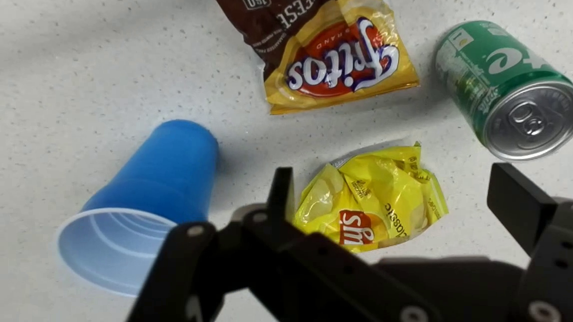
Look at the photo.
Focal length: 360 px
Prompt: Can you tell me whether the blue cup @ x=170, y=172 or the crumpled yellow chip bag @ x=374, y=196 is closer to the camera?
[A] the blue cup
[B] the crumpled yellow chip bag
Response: A

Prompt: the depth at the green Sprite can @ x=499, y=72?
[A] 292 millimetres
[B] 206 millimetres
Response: B

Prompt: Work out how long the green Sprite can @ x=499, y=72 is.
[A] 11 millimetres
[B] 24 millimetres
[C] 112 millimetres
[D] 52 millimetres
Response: C

